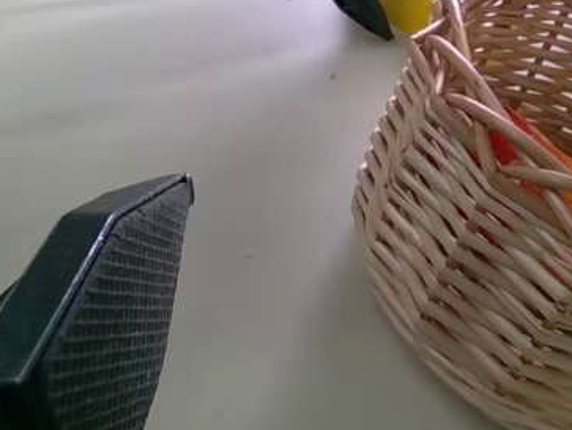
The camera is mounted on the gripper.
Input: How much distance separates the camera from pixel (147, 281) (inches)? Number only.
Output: 3.3
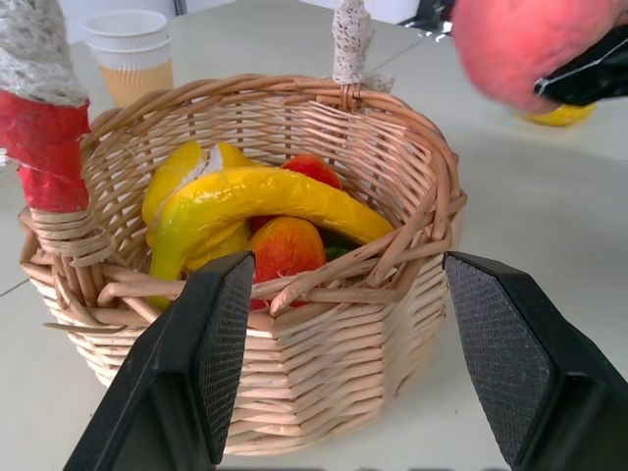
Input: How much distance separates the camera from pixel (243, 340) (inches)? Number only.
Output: 3.8
